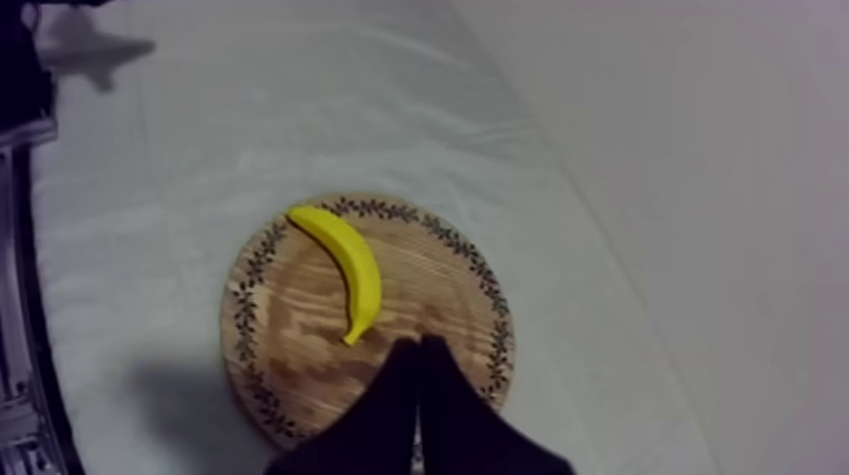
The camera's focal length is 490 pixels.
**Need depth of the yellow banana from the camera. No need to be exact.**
About 0.47m

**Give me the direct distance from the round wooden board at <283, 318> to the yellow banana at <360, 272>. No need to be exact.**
About 0.09m

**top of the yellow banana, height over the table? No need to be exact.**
About 0.03m

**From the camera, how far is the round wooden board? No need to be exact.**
About 0.45m

